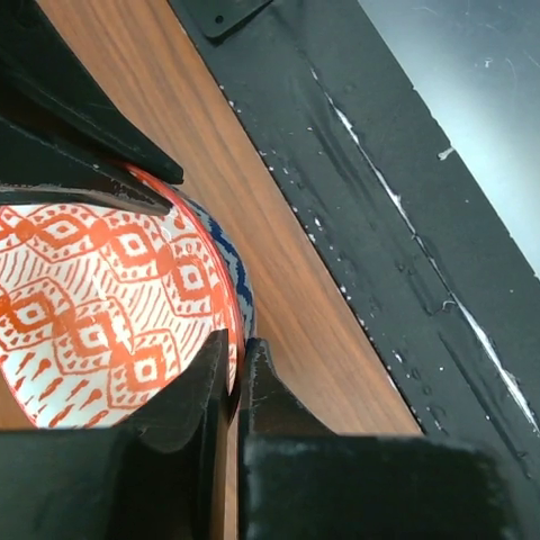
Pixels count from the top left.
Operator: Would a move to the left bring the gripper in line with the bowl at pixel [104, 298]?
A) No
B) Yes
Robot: B
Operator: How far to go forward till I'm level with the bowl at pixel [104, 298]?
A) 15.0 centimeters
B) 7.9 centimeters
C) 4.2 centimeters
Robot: C
